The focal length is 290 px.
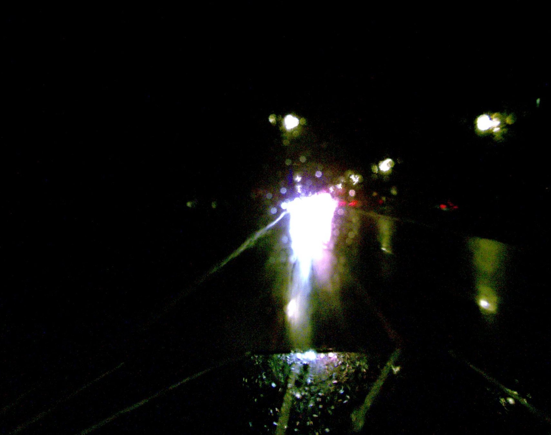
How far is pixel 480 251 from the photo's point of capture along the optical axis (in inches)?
339

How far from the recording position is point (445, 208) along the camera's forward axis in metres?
36.3

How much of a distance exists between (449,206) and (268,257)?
114 feet

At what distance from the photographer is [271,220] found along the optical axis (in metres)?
22.5

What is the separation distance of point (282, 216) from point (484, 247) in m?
20.3

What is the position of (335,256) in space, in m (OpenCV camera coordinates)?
(1.83, 1.16, 8.68)

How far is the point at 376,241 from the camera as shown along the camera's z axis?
11.4 metres

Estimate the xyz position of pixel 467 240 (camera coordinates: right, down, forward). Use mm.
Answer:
(7442, 902, 10695)

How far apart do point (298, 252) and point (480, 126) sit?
196 ft

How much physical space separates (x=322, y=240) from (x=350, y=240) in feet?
3.90

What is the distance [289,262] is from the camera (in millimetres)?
8087

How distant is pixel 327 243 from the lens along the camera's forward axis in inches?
454

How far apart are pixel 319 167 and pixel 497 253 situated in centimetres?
3471

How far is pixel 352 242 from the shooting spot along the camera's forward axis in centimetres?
1143

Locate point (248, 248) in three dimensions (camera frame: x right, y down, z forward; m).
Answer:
(-0.91, 1.12, 10.94)

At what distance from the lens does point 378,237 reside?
41.0 ft

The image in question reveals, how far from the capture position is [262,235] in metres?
14.3

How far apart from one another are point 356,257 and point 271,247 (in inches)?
133
